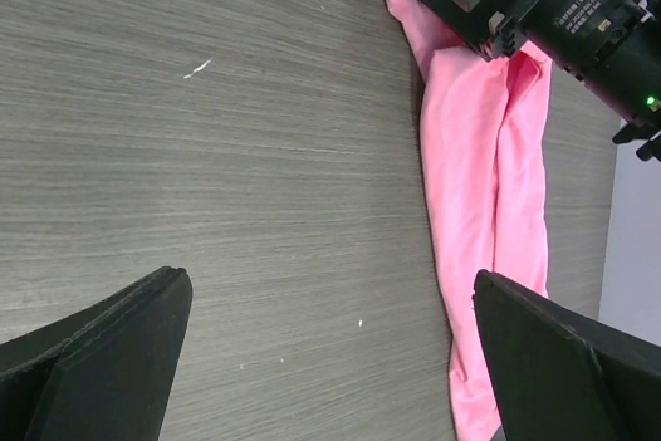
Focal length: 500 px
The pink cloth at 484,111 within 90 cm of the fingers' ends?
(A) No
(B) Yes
(B) Yes
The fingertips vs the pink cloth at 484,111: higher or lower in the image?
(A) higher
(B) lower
(B) lower
